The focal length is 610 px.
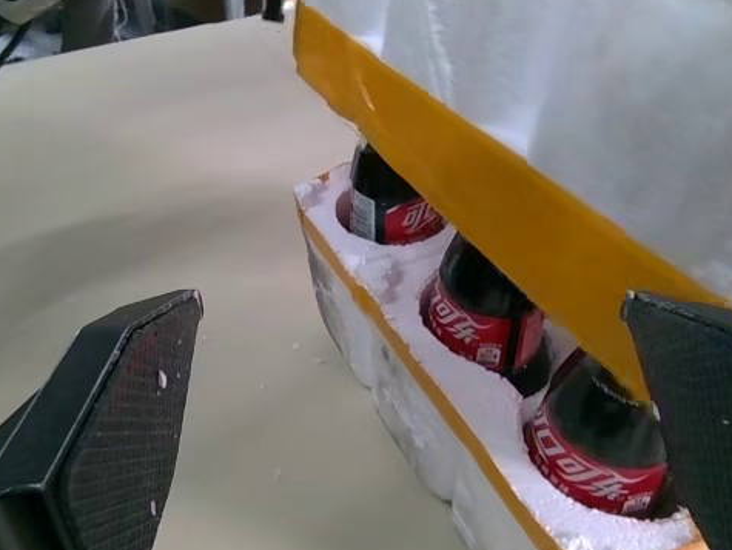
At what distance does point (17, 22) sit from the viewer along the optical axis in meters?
0.342

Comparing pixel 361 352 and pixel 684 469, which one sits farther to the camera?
pixel 361 352

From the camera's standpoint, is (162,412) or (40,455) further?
(162,412)

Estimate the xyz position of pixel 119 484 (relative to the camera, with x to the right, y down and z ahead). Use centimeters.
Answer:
(-2.8, 2.4, 6.7)

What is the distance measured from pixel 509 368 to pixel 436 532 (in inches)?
3.58

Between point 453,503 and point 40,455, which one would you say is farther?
point 453,503

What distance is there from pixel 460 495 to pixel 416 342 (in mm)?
70

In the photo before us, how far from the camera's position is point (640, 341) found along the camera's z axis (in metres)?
0.101

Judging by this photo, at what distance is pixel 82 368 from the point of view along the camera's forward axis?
0.068 m

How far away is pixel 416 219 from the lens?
32.6 centimetres

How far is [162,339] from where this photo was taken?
0.268 feet

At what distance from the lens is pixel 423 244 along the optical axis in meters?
0.322

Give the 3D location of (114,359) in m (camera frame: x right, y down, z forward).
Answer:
(-0.029, 0.010, 0.068)

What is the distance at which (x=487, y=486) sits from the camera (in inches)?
9.46

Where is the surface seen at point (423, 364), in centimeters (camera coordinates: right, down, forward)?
(2.4, 3.8, 26.2)

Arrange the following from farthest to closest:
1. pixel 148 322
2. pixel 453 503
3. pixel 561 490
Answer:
1. pixel 453 503
2. pixel 561 490
3. pixel 148 322

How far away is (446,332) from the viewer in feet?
0.899

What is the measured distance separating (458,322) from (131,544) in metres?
0.210

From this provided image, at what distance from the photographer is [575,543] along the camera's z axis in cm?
20.4

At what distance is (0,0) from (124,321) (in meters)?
0.340

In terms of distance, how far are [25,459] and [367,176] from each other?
26.8cm

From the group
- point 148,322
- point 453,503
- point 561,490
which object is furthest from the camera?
point 453,503
